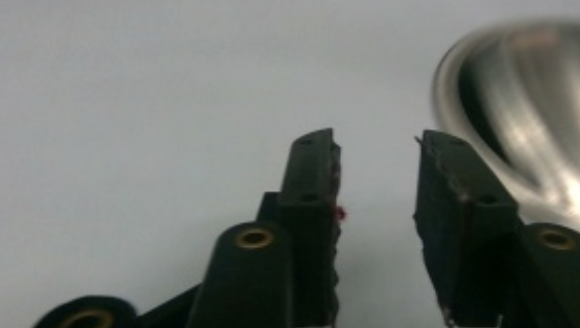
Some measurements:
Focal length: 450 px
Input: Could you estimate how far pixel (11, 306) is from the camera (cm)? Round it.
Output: 13
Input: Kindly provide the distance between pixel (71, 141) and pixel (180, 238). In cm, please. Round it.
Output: 6
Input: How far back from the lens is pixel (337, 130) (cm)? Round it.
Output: 17
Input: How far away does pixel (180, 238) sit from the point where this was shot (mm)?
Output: 146
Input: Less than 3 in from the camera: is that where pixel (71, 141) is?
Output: no
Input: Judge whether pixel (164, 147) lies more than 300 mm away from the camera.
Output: no
